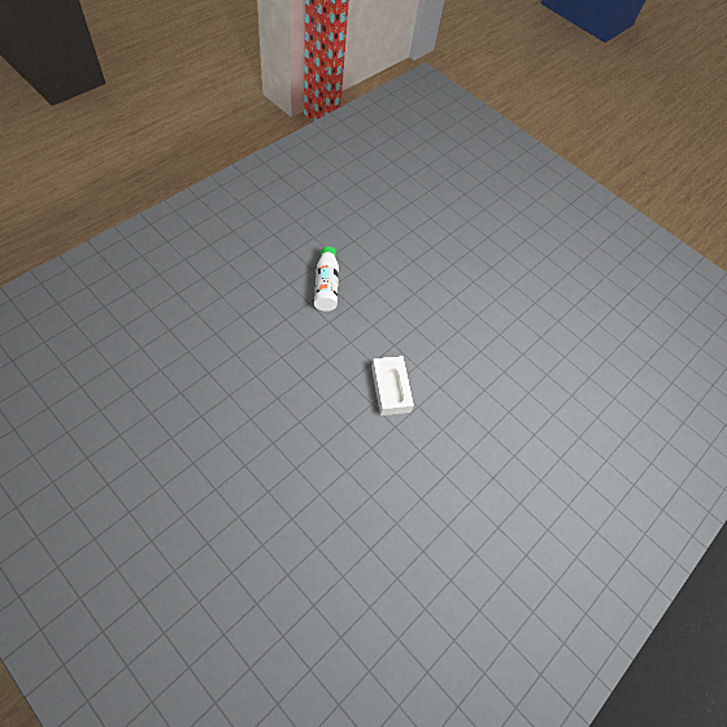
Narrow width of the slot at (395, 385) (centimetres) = 2.3
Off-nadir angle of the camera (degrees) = 30
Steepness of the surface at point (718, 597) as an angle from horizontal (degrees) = 90
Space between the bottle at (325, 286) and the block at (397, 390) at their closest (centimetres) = 13.3
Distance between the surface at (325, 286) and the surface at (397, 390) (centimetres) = 23.8
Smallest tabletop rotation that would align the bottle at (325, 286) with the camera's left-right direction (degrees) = 89
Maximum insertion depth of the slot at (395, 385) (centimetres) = 1.7
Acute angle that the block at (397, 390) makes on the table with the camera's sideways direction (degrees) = 81
